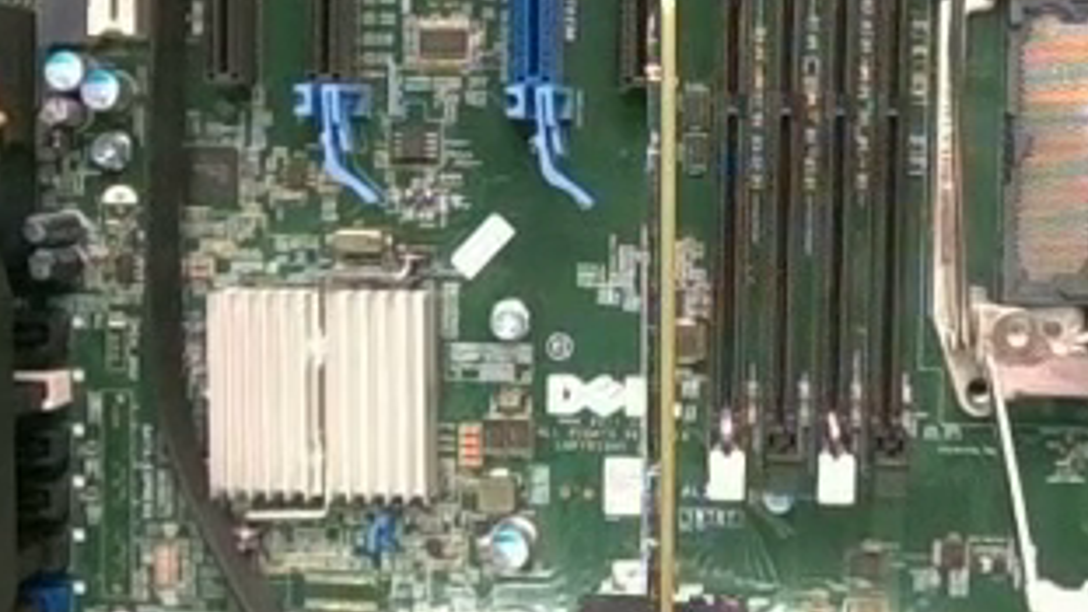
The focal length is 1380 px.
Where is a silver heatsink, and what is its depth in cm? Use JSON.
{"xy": [320, 375], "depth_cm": 27.3}
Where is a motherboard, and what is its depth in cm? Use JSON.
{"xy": [841, 134], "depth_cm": 26.6}
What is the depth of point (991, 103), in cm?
26.5
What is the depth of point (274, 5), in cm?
27.6
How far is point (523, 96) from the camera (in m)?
0.26
